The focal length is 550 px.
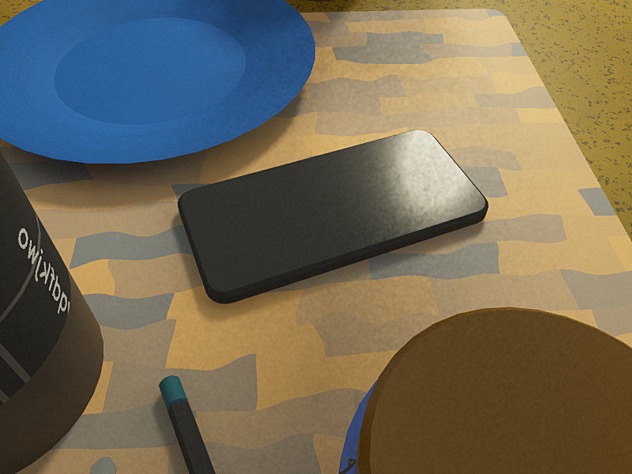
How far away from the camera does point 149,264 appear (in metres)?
0.25

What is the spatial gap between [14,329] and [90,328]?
52 millimetres

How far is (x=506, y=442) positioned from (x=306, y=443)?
0.353 ft

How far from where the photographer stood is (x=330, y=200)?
26.5 centimetres

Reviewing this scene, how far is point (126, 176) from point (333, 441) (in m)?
0.17

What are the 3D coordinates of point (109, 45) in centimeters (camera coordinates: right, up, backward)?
(-13.6, 12.6, -35.9)

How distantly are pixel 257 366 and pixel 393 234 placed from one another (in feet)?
0.28

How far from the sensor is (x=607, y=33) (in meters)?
0.38

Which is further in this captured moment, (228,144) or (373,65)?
(373,65)

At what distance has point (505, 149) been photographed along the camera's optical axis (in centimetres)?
30.2

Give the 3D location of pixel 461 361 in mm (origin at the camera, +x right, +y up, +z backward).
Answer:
(31, -26, -116)

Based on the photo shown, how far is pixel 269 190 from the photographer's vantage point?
269mm

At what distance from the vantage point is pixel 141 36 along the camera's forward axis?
0.37 m

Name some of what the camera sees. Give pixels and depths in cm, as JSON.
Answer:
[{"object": "phone", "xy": [325, 213], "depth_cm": 25.9}]

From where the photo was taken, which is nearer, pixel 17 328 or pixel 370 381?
pixel 17 328

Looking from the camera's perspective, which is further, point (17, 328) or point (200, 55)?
point (200, 55)

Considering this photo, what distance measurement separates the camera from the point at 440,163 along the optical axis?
283 mm

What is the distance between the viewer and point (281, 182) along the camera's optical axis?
0.893ft
